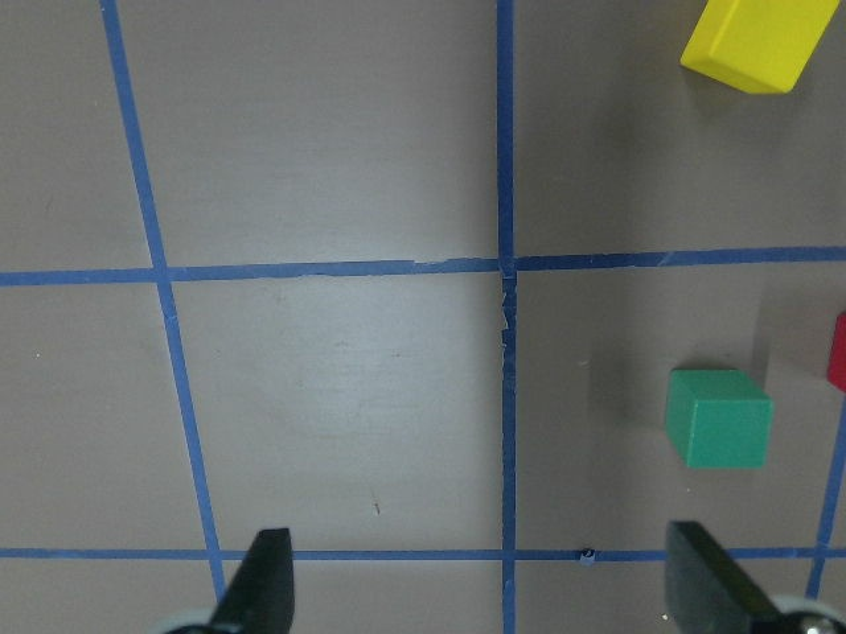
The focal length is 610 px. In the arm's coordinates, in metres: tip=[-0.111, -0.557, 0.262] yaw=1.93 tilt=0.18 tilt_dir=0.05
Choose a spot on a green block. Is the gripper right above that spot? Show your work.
Green block: pixel (718, 410)
Going straight down, the gripper lands at: (467, 291)
Offset right in the picture ≈ 0.156 m
Offset up in the picture ≈ -0.067 m
Picture right, in the arm's axes = (cos(yaw), sin(yaw)) = (cos(1.93), sin(1.93)) = (-0.352, 0.936)
Picture up, in the arm's axes = (-sin(yaw), cos(yaw)) = (-0.936, -0.352)
Move = offset right × picture right + offset up × picture up = 0.156 × (-0.352, 0.936) + (-0.067) × (-0.936, -0.352) = (0.008, 0.170) m
Goal = tip + move = (-0.111, -0.557) + (0.008, 0.170) = (-0.103, -0.387) m
Length of the move = √(0.008² + 0.170²) = 0.170 m
Lined up (within 0.02 m)? 0.170 ≥ 0.02, so no
